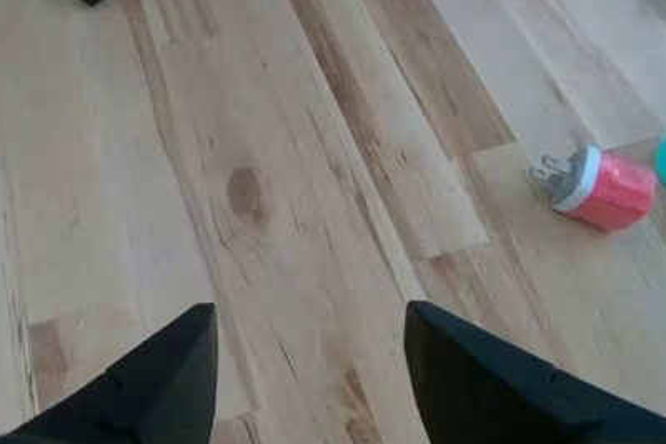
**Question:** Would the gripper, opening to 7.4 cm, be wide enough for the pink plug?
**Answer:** Yes.

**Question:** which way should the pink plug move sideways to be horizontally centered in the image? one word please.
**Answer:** Left.

